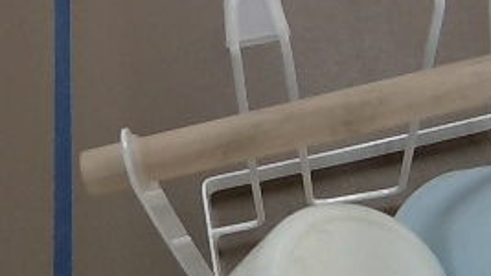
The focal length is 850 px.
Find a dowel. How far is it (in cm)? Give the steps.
Pixel: (357, 111)
Edge pixels: (448, 65), (459, 110)
Size in the image = √((459 − 448)² + (110 − 65)²) = 46 px
True size ≈ 1.3 cm
Depth = focal length × true size ÷ size in the image = 850 × 1.3 ÷ 46 = 24.0 cm
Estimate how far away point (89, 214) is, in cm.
43.7
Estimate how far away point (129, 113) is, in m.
0.462
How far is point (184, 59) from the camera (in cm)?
47.0
